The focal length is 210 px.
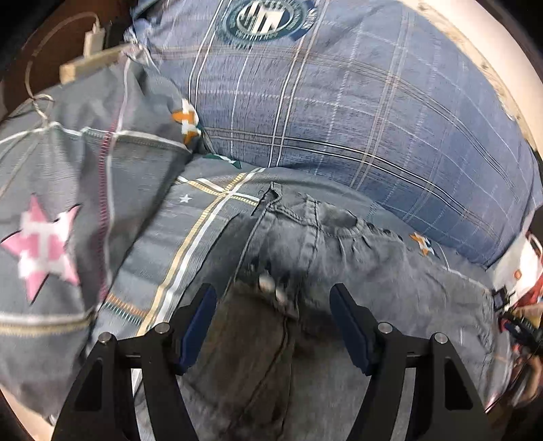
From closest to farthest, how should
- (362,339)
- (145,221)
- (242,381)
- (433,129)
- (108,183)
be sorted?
(362,339), (242,381), (108,183), (145,221), (433,129)

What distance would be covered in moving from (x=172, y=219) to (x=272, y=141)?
0.675ft

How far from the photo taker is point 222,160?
35.0cm

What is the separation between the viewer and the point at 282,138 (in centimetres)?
32.4

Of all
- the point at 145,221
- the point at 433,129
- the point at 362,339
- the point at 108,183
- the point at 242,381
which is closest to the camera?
the point at 362,339

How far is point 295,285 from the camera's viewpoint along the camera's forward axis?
184 millimetres

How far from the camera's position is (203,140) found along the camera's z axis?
34.6cm

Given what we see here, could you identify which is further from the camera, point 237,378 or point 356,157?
point 356,157

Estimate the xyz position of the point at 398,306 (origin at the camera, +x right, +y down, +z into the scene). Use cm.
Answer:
(14.4, 8.2, 19.2)

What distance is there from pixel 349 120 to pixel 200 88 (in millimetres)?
254

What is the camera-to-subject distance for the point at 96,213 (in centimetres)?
15.1

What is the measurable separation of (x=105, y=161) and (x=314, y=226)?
0.26 metres

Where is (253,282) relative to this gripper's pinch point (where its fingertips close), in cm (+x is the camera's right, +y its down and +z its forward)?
(-1.4, 0.7, 4.1)

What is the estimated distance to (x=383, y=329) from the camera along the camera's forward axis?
67 mm

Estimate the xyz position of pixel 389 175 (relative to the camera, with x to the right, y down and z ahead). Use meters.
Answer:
(0.223, -0.107, 0.335)

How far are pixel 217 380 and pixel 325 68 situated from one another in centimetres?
41.1

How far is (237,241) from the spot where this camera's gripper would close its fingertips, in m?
0.07

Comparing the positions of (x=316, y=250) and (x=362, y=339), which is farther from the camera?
(x=316, y=250)

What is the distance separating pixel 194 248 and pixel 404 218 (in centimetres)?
42.2

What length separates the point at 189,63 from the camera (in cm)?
24.8

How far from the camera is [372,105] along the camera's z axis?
26.9 cm

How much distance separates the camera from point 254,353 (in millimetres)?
140

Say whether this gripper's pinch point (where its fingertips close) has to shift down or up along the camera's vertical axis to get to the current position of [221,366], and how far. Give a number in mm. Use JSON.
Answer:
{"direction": "down", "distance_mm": 65}

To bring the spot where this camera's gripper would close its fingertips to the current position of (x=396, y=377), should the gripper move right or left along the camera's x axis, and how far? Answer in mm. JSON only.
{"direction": "right", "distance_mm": 40}

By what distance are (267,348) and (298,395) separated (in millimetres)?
52

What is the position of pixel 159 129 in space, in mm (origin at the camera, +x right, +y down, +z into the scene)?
(-150, -139, 227)

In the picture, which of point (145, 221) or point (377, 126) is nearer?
point (145, 221)
